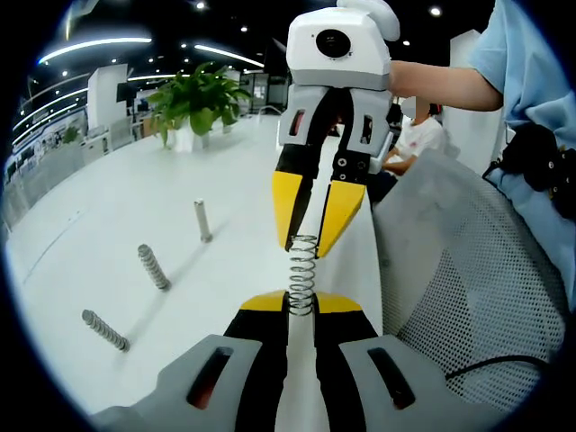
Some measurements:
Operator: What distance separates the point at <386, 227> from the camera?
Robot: about 27.2 centimeters
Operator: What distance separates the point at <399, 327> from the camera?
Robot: about 15.5 centimeters
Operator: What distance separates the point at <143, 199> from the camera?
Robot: about 29.1 centimeters
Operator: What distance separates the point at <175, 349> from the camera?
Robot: about 10.6 centimeters
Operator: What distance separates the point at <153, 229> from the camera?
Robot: about 22.7 centimeters
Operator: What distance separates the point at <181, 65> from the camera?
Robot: about 362.5 centimeters
